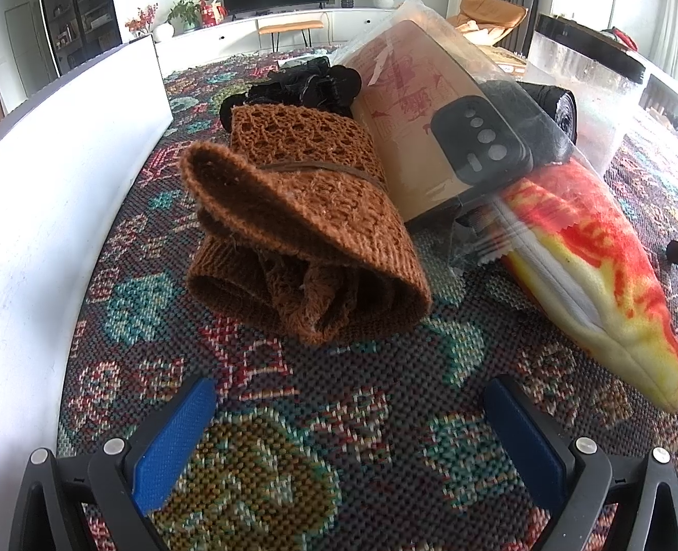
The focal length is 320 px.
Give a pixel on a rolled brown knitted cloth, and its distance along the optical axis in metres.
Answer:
(303,221), 0.076 metres

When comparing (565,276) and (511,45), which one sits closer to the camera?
(565,276)

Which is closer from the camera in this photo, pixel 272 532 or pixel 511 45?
pixel 272 532

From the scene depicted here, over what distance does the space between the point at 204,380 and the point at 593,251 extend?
153mm

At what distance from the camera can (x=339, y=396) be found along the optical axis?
4.24 inches

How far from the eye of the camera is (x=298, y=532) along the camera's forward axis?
0.08 metres

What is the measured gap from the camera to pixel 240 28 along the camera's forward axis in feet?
6.18

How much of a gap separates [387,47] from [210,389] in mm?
219

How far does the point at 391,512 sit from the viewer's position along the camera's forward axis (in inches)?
3.21

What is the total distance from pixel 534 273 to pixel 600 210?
0.146ft

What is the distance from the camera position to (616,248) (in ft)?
0.29

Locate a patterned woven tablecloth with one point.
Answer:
[344,448]

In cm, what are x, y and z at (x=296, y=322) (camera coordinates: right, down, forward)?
(-1.3, 1.4, 9.7)

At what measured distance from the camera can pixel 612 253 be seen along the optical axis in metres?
0.09

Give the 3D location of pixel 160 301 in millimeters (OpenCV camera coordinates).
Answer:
(-85, 12, 135)

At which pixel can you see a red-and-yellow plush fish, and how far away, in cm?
[596,273], 9.0 cm

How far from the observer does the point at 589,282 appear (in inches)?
3.54

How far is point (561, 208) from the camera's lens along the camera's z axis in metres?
0.10

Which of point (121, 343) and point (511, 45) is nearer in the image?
point (121, 343)

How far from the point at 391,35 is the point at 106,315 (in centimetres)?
24.4
